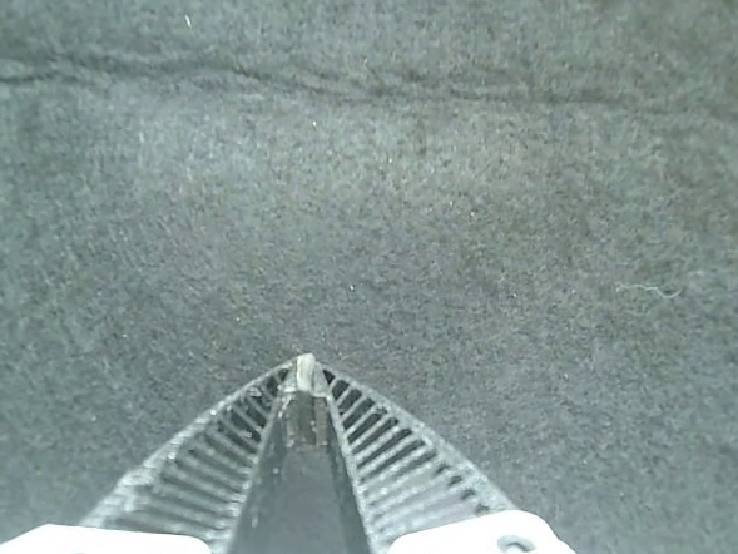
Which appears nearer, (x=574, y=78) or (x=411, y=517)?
(x=411, y=517)

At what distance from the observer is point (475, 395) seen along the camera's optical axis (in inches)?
6.36

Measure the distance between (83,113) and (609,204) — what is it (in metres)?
0.160

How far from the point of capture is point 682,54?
0.186 m

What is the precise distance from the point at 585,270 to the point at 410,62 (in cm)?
8.4

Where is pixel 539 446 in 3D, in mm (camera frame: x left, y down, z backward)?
(-47, 47, -159)

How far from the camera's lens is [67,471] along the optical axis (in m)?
0.145

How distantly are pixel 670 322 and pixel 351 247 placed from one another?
9.8 centimetres

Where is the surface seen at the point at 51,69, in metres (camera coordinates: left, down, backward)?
(0.094, -0.061, -0.167)

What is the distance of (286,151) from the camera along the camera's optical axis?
169mm

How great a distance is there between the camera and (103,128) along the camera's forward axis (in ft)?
0.539

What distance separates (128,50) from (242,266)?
7.3 cm

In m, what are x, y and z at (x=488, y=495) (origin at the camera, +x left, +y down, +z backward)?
(-0.018, 0.033, -0.087)

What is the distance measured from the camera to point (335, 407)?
0.110m

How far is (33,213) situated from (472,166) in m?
0.129

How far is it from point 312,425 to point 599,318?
97mm

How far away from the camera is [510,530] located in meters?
0.077

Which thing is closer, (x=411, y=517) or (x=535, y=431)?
(x=411, y=517)

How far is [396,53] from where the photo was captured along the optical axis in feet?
0.583

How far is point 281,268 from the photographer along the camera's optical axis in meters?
0.164

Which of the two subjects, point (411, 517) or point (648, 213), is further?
point (648, 213)
